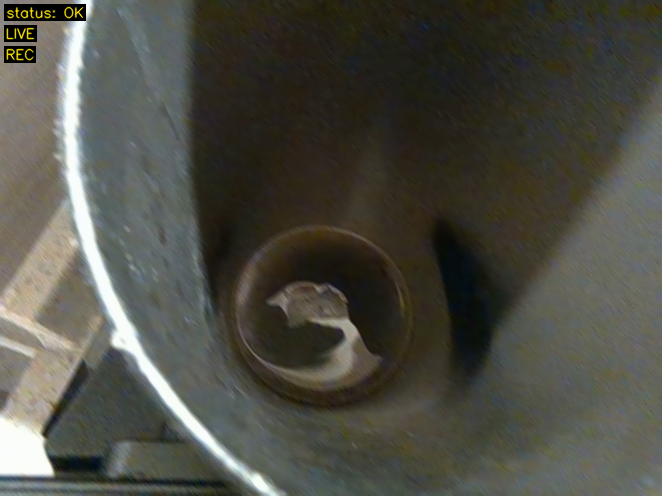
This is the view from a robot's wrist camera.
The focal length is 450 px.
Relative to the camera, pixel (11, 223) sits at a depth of 16.8 cm.
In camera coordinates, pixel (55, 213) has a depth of 19.1 cm.
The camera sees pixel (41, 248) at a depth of 18.4 cm.
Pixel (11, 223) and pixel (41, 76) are 5.8 cm apart.
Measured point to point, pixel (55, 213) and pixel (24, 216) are 1.8 cm apart.
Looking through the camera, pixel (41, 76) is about 16.3 cm away.
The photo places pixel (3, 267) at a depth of 16.9 cm.
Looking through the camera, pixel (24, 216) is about 17.4 cm away.
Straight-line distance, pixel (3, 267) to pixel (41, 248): 1.8 cm.
